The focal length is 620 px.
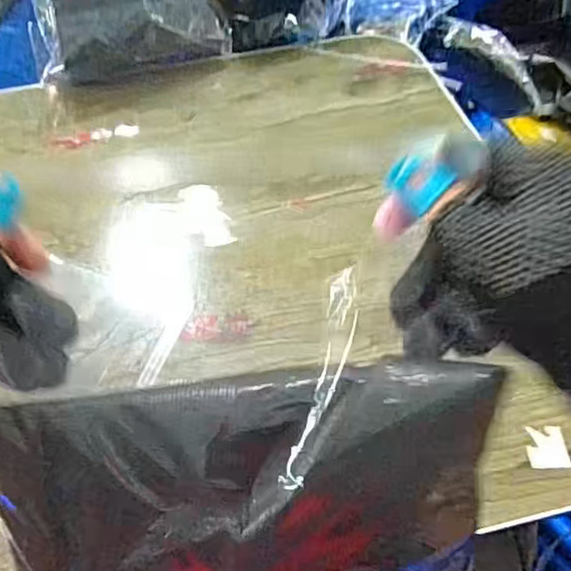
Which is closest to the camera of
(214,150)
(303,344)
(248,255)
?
(303,344)

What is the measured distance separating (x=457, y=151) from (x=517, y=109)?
33.57 inches

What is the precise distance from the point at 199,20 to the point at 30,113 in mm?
223

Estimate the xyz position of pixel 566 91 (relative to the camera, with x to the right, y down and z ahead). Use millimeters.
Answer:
(547, -380, 1321)

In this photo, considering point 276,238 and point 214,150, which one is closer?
point 276,238

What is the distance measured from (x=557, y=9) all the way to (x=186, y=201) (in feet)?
3.554

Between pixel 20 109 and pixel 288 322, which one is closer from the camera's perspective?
pixel 288 322

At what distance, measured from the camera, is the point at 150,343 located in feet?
1.719

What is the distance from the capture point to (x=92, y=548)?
0.240m

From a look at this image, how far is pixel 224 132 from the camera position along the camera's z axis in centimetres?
68.8

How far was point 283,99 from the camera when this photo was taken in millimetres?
722

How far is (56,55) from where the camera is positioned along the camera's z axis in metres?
0.680

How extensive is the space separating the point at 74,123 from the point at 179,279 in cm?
24.8

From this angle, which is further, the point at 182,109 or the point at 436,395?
the point at 182,109

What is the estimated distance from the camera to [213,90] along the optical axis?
0.730m

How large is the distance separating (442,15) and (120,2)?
0.540 meters

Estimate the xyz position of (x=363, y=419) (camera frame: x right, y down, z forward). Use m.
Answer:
(0.028, 0.050, 0.234)

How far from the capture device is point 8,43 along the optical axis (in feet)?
2.417

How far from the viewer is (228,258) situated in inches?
23.12

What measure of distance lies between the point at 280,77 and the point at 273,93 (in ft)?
0.104

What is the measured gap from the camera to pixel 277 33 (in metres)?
0.794

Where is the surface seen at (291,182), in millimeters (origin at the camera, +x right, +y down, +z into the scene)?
(4, -104, 644)

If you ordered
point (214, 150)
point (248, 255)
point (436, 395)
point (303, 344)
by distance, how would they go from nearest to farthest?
point (436, 395), point (303, 344), point (248, 255), point (214, 150)
